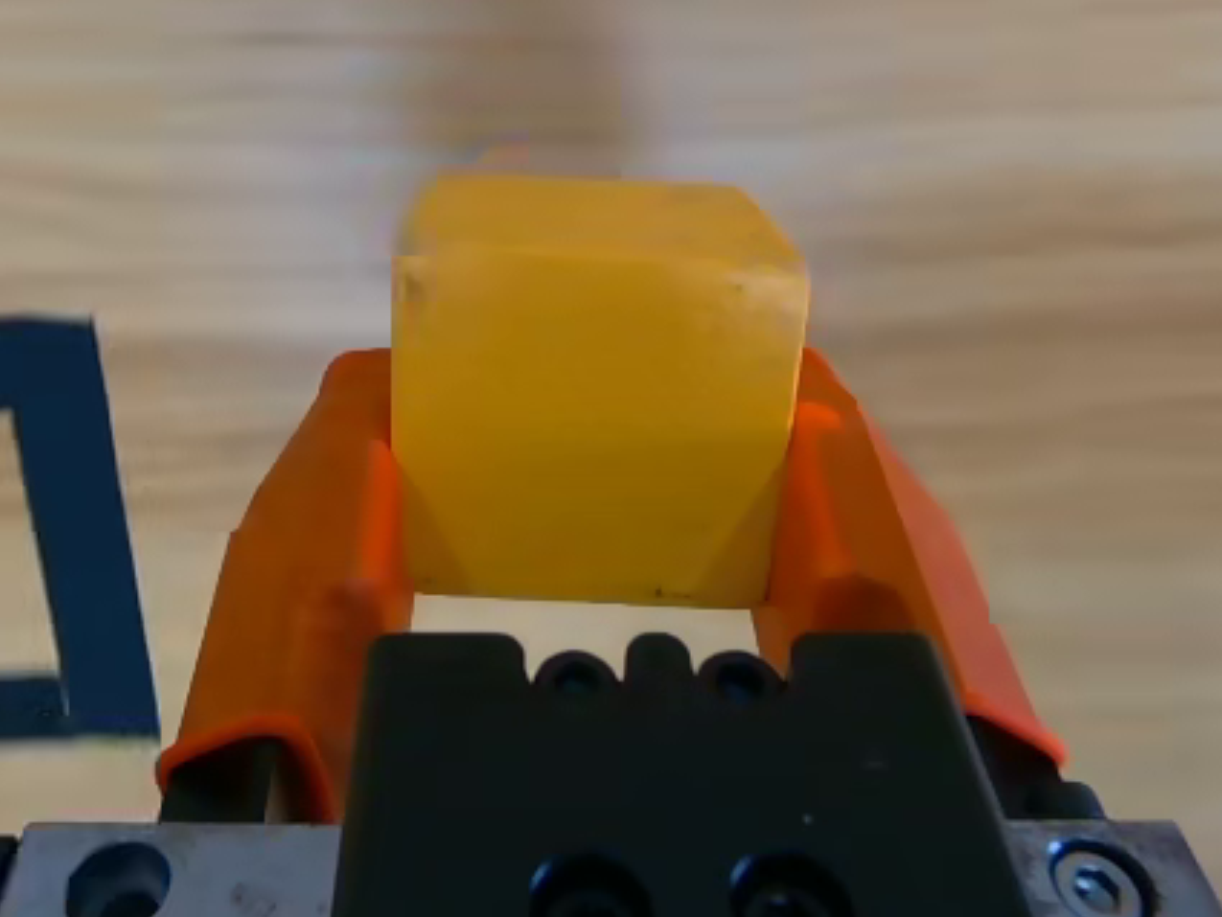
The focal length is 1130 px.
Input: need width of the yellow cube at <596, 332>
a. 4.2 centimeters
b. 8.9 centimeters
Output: a.
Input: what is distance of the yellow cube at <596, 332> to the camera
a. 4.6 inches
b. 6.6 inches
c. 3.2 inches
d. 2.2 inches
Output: a.
